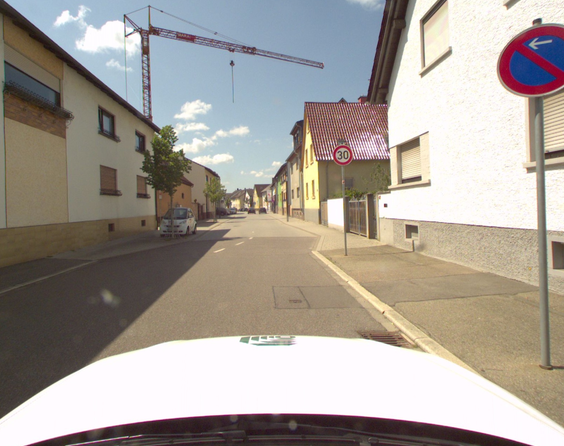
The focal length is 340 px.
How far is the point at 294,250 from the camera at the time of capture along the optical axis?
39.1 feet

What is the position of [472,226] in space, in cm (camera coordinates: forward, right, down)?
(734, 392, 5)

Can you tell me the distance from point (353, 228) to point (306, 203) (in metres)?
15.3

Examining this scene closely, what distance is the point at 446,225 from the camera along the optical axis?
8347mm

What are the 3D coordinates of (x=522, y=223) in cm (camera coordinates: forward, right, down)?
(600, 401, 0)

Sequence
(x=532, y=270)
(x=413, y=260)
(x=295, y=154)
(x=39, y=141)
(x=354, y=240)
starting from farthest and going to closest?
(x=295, y=154) → (x=354, y=240) → (x=39, y=141) → (x=413, y=260) → (x=532, y=270)

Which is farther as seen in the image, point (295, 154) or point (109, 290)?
point (295, 154)

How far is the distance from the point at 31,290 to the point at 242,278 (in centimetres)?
437

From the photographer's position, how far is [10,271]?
854cm

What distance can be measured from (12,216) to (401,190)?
37.8 ft

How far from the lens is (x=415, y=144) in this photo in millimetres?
9857

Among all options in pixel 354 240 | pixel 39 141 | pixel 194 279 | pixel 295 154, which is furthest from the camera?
pixel 295 154

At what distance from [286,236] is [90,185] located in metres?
8.92

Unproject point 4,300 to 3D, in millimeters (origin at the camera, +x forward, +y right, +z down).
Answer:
(6003, -5061, 1391)

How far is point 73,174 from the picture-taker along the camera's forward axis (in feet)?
42.0

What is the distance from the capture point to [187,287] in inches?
259

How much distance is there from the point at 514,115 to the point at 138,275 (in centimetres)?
821

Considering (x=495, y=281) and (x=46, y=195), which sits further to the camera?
(x=46, y=195)

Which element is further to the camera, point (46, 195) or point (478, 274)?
point (46, 195)

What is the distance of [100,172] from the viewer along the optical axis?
15195 mm

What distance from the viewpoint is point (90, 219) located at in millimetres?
14125

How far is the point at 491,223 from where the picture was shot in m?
6.76

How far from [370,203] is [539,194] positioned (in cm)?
834
